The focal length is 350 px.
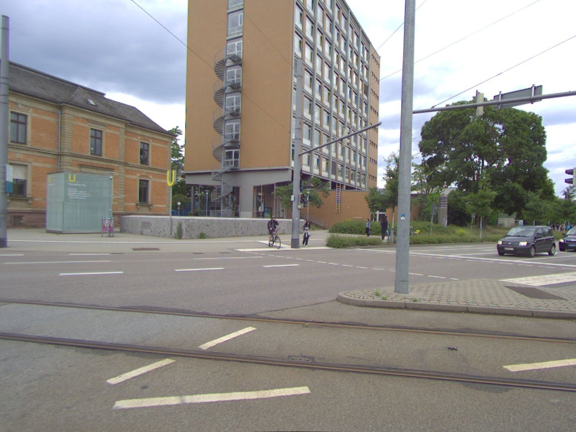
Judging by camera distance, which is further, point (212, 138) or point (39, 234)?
point (212, 138)

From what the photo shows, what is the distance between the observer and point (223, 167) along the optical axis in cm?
4675

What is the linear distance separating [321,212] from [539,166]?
30003mm

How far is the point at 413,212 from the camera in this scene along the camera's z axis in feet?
185

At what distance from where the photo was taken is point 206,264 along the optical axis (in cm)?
1156

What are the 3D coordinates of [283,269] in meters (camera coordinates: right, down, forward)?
(-0.13, 1.55, 10.63)

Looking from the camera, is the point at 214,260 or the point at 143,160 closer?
the point at 214,260

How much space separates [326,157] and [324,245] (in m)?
38.0

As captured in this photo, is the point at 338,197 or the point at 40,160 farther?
the point at 338,197

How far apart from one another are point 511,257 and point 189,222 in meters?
18.6

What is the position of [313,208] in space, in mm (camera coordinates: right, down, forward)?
(3443, -986, 47862)

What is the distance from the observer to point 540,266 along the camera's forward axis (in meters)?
12.4

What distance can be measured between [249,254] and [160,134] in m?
32.8

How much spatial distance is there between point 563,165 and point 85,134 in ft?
121

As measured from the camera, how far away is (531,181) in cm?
4844

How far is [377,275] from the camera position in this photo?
31.6 feet

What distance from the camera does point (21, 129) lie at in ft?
115

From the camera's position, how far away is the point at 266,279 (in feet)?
28.6

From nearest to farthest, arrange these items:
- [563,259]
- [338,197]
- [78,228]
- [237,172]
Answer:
[563,259], [78,228], [338,197], [237,172]

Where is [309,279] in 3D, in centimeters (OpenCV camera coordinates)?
(54, 153, 884)

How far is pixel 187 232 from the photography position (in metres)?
23.9

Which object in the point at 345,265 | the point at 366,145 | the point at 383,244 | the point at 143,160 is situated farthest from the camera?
the point at 366,145

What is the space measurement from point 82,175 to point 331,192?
29416 millimetres
